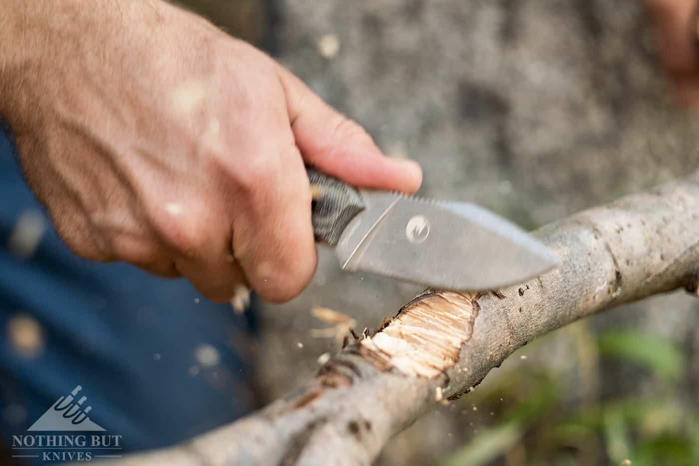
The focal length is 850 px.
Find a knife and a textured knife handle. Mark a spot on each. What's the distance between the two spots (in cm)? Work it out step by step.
Knife: at (422, 237), depth ≈ 30.3 cm
Textured knife handle: at (332, 206), depth ≈ 32.6 cm
Difference across the image ≈ 3.4 cm
Depth difference = 32.6 - 30.3 = 2.3 cm
Total distance = √(difference across the image² + depth difference²) = √(3.4² + 2.3²) = 4.1 cm
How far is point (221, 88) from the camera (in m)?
0.327
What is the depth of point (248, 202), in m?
0.334
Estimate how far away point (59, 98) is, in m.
0.338
